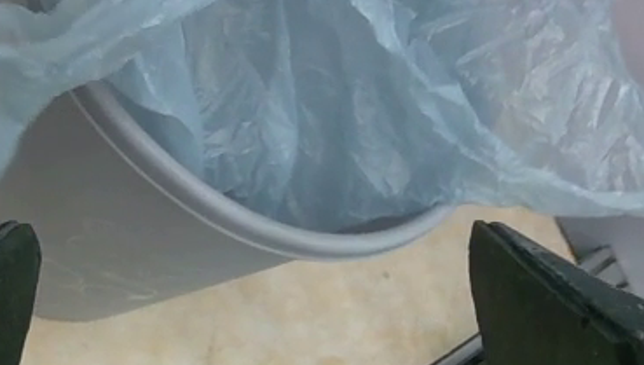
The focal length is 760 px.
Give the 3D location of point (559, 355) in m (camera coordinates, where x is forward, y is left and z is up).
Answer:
(0.109, -0.032, -0.024)

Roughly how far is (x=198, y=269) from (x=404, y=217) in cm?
9.0

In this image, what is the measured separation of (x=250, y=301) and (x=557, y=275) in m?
0.483

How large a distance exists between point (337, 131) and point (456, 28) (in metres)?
0.090

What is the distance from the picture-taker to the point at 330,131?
30.0 centimetres

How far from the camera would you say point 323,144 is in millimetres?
301

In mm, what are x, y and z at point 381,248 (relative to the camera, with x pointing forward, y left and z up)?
(302, -22, -26)

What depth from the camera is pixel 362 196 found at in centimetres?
31.3

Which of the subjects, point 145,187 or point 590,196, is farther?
point 590,196

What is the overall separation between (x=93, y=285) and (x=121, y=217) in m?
0.106

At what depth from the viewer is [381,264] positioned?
684 millimetres

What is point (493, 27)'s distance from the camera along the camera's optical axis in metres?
0.351

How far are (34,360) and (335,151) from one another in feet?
0.908

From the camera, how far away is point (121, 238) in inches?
12.24

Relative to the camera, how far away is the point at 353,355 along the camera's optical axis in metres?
0.630

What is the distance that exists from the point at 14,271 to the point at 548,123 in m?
0.269

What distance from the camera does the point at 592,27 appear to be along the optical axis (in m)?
0.358

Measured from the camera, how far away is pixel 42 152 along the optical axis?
0.293m

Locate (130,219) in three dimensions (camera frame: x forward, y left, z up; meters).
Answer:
(0.291, 0.076, -0.014)
